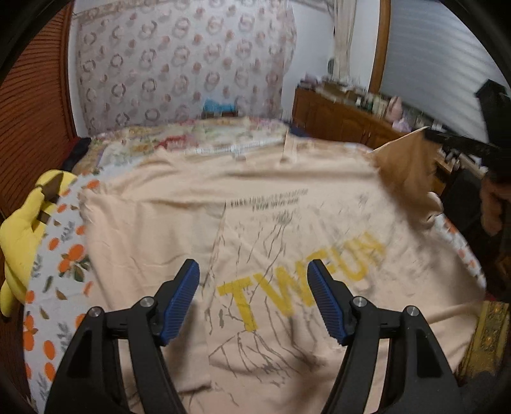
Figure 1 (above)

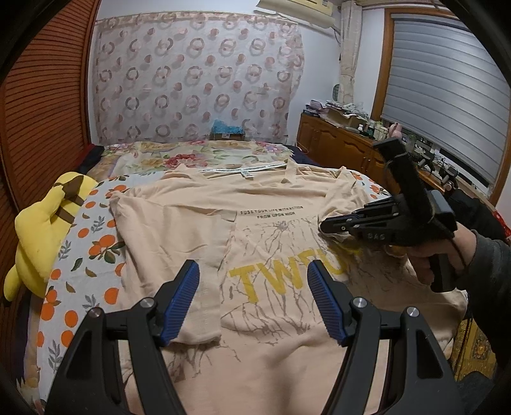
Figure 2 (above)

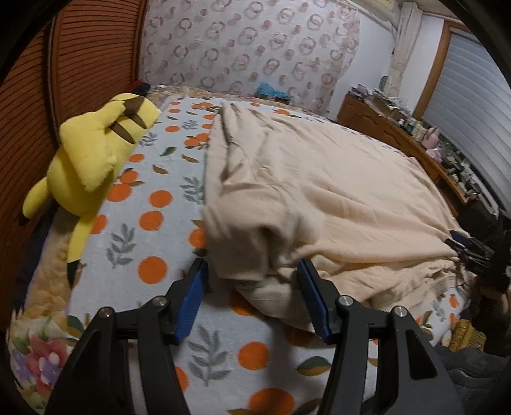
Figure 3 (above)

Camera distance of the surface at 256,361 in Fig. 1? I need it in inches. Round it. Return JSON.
{"estimate_in": 4}

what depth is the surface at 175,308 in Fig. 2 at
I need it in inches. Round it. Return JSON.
{"estimate_in": 3}

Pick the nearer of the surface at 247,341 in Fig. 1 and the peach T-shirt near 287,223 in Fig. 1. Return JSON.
{"estimate": "surface at 247,341 in Fig. 1"}

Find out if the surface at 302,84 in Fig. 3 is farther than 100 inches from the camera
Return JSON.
{"estimate": false}

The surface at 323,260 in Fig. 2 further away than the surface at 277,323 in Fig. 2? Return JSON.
{"estimate": true}

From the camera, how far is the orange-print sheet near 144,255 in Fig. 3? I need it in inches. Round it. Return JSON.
{"estimate_in": 5}

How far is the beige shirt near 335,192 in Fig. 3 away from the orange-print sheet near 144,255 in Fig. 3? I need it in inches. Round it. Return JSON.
{"estimate_in": 7}

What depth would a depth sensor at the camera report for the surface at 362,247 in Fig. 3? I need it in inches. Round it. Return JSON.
{"estimate_in": 6}

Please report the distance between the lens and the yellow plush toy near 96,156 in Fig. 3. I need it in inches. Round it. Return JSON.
{"estimate_in": 11}

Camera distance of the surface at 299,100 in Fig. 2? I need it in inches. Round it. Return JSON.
{"estimate_in": 79}

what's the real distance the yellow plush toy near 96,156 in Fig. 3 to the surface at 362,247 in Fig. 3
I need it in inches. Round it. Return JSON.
{"estimate_in": 17}

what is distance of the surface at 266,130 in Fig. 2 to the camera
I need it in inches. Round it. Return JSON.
{"estimate_in": 82}

